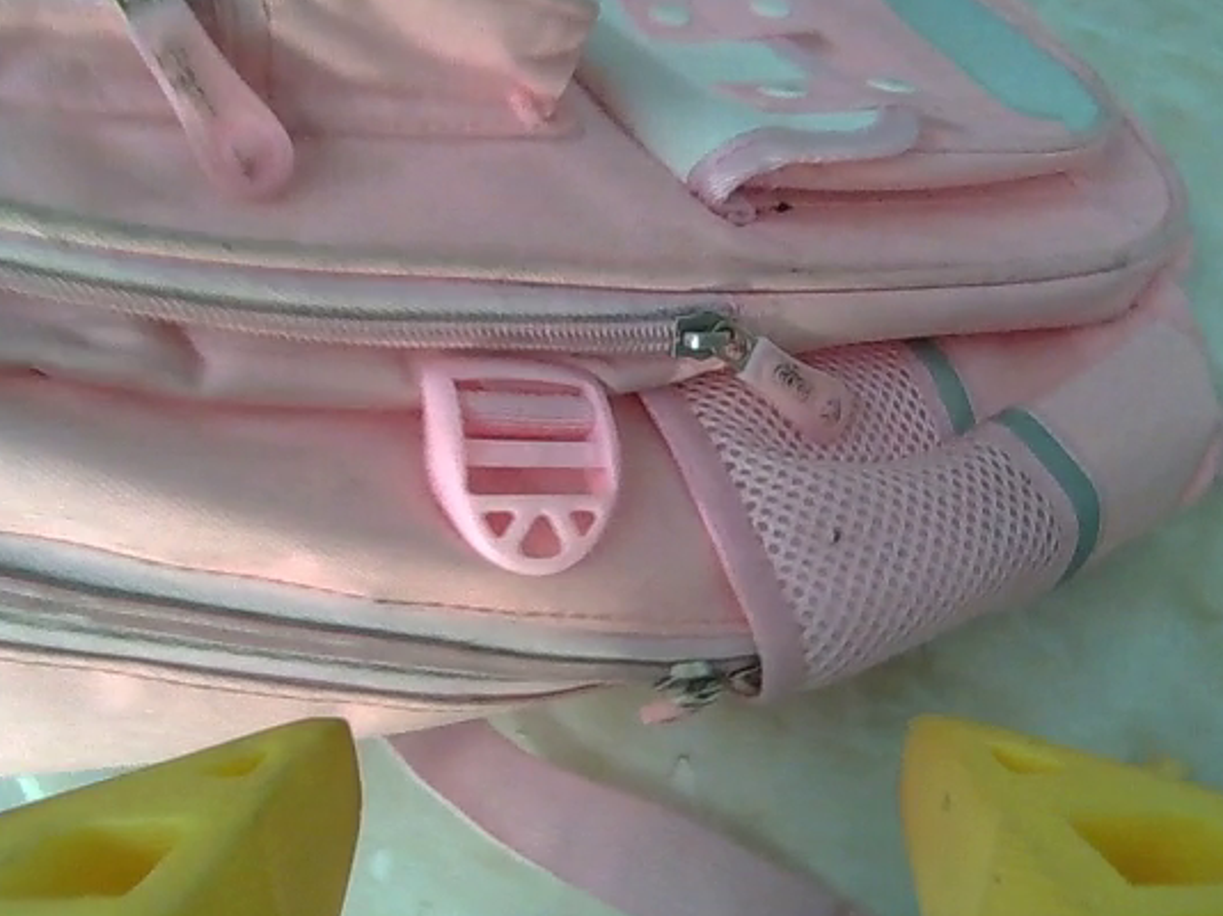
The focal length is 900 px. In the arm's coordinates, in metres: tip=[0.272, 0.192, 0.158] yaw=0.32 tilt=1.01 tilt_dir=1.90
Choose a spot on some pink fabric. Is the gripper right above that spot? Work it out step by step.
Pink fabric: pixel (642, 859)
Spot straight below the gripper: (635, 892)
Error right in the picture ≈ 0.002 m
Error up in the picture ≈ 0.007 m
Picture right, in the arm's axes = (cos(yaw), sin(yaw)) = (cos(0.32), sin(0.32)) = (0.949, 0.315)
Picture up, in the arm's axes = (-sin(yaw), cos(yaw)) = (-0.315, 0.949)
Move = error right × picture right + error up × picture up = 0.002 × (0.949, 0.315) + 0.007 × (-0.315, 0.949) = (0.000, 0.007) m
New position = tip + move = (0.272, 0.192) + (0.000, 0.007) = (0.272, 0.199) m
Length of the move = √(0.000² + 0.007²) = 0.007 m
Lined up (within 0.02 m)? 0.007 < 0.02, so yes
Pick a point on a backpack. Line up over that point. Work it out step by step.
Backpack: pixel (470, 294)
Spot straight below the gripper: (635, 892)
Error right in the picture ≈ -0.027 m
Error up in the picture ≈ 0.082 m
Picture right, in the arm's axes = (cos(yaw), sin(yaw)) = (cos(0.32), sin(0.32)) = (0.949, 0.315)
Picture up, in the arm's axes = (-sin(yaw), cos(yaw)) = (-0.315, 0.949)
Move = error right × picture right + error up × picture up = -0.027 × (0.949, 0.315) + 0.082 × (-0.315, 0.949) = (-0.051, 0.069) m
New position = tip + move = (0.272, 0.192) + (-0.051, 0.069) = (0.221, 0.261) m
Length of the move = √((-0.051)² + 0.069²) = 0.086 m
Lined up before the move (within 0.02 m)? 0.086 ≥ 0.02, so no
